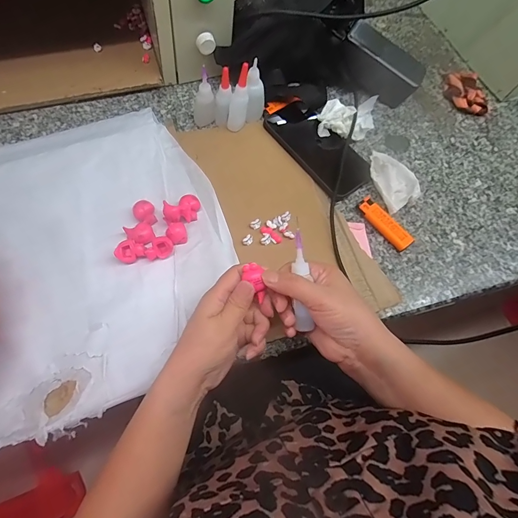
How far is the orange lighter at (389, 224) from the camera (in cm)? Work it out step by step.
Edges: (361, 200), (408, 247)
Actual size ≈ 8.5 cm
Size in pixels = √((408 − 361)² + (247 − 200)²) = 66 px
Focal length ≈ 340 px
Distance from the camera = focal length × actual size / size in pixels = 340 × 8.5 / 66 = 43.8 cm
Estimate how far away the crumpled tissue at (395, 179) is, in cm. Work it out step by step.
Edges: (373, 150), (403, 206)
Actual size ≈ 8.7 cm
Size in pixels = √((403 − 373)² + (206 − 150)²) = 64 px
Distance from the camera = focal length × actual size / size in pixels = 340 × 8.7 / 64 = 46.2 cm
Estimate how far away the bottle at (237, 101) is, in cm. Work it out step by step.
Edges: (245, 62), (235, 132)
Actual size ≈ 9.8 cm
Size in pixels = √((245 − 235)² + (132 − 62)²) = 71 px
Distance from the camera = focal length × actual size / size in pixels = 340 × 9.8 / 71 = 46.9 cm
